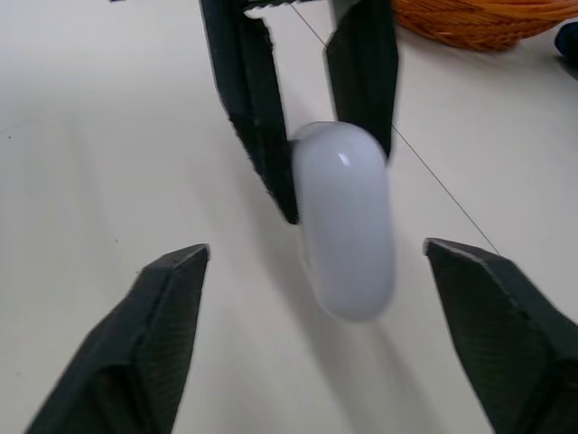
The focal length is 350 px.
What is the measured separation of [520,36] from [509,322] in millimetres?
455

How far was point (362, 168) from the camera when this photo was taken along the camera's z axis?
0.275 ft

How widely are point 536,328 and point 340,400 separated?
126 millimetres

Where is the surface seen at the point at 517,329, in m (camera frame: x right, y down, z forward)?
(0.041, 0.020, 0.063)

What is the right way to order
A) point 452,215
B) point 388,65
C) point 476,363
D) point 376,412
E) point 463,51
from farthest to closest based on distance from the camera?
point 463,51, point 452,215, point 376,412, point 388,65, point 476,363

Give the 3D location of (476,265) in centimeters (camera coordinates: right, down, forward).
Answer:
(4.0, 1.0, 7.6)

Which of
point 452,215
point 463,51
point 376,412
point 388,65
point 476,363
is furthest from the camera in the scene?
point 463,51

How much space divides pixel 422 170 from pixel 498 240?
0.08 m

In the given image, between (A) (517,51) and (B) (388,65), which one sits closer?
(B) (388,65)

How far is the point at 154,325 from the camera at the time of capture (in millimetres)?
63

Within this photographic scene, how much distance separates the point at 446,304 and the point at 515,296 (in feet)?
0.09

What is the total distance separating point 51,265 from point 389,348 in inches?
7.02

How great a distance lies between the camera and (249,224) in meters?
0.21

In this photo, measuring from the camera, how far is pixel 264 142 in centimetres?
9.0

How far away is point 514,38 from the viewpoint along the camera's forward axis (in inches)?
15.70

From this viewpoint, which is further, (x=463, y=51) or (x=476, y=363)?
(x=463, y=51)

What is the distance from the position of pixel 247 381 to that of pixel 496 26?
424 mm

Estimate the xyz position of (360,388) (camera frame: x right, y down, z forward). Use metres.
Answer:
(0.033, 0.082, 0.170)

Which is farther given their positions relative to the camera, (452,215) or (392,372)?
(452,215)

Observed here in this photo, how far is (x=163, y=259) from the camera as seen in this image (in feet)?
0.28

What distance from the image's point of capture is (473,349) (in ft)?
0.25

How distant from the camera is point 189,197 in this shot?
215 millimetres

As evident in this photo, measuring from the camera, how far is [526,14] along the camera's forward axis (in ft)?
1.13
